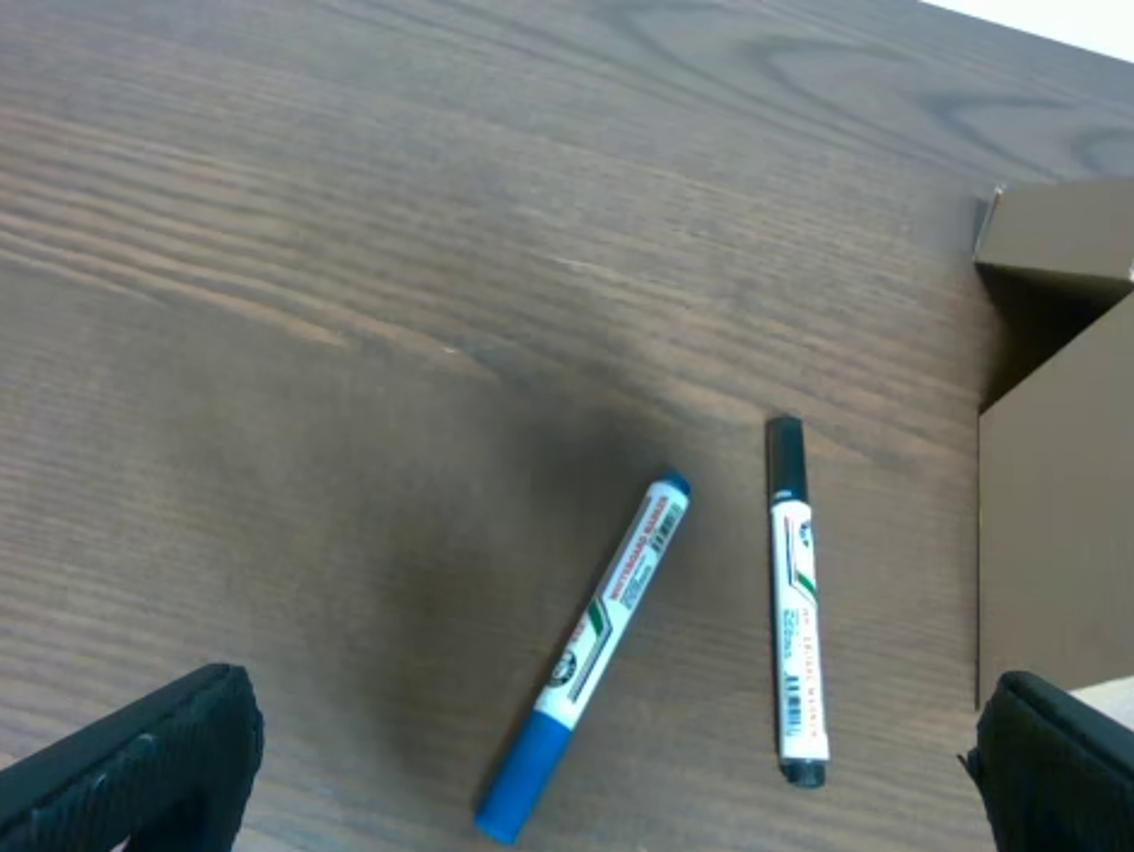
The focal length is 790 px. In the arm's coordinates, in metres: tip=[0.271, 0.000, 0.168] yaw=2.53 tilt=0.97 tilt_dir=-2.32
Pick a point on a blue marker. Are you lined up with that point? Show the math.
Blue marker: at (536, 756)
Going straight down, the gripper lands at: (503, 801)
Offset right in the image ≈ 0.009 m
Offset up in the image ≈ 0.013 m
Image right, in the arm's axes = (cos(yaw), sin(yaw)) = (cos(2.53), sin(2.53)) = (-0.819, 0.574)
Image up, in the arm's axes = (-sin(yaw), cos(yaw)) = (-0.574, -0.819)
Move = offset right × image right + offset up × image up = 0.009 × (-0.819, 0.574) + 0.013 × (-0.574, -0.819) = (-0.015, -0.005) m
Goal = tip + move = (0.271, 0.000) + (-0.015, -0.005) = (0.256, -0.005) m
Distance to move = √((-0.015)² + (-0.005)²) = 0.016 m
Lined up (within 0.02 m)? 0.016 < 0.02, so yes
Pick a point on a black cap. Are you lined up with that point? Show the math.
Black cap: at (787, 445)
Going straight down, the gripper lands at: (503, 801)
Offset right in the image ≈ 0.105 m
Offset up in the image ≈ 0.133 m
Image right, in the arm's axes = (cos(yaw), sin(yaw)) = (cos(2.53), sin(2.53)) = (-0.819, 0.574)
Image up, in the arm's axes = (-sin(yaw), cos(yaw)) = (-0.574, -0.819)
Move = offset right × image right + offset up × image up = 0.105 × (-0.819, 0.574) + 0.133 × (-0.574, -0.819) = (-0.162, -0.049) m
Goal = tip + move = (0.271, 0.000) + (-0.162, -0.049) = (0.109, -0.049) m
Distance to move = √((-0.162)² + (-0.049)²) = 0.169 m
Lined up (within 0.02 m)? 0.169 ≥ 0.02, so no
